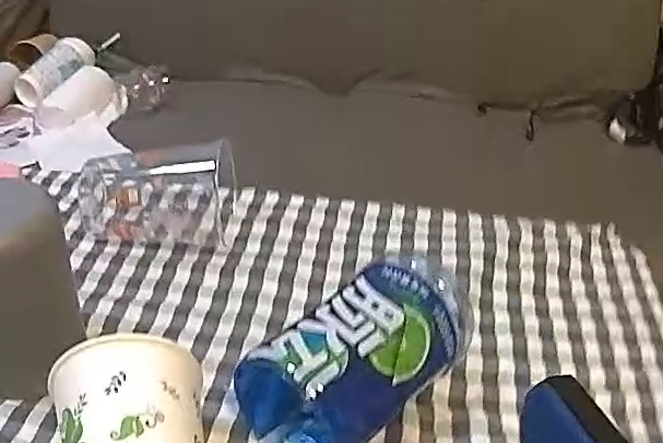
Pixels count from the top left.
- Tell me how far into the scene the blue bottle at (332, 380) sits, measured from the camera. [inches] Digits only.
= 10
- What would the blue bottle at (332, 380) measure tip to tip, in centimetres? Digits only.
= 12
